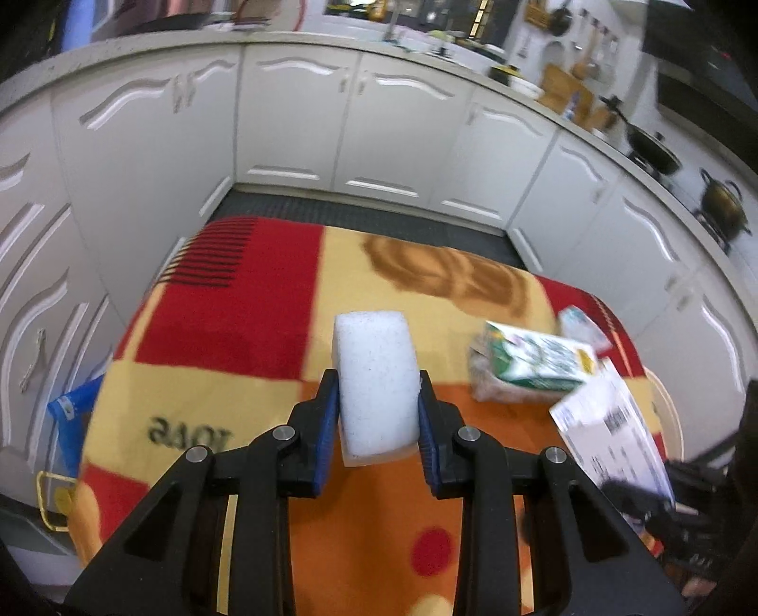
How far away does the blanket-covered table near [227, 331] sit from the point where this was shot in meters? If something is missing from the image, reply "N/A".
0.19 metres
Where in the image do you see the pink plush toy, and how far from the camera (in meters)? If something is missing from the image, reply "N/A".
N/A
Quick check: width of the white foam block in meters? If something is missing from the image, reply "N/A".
0.03 metres
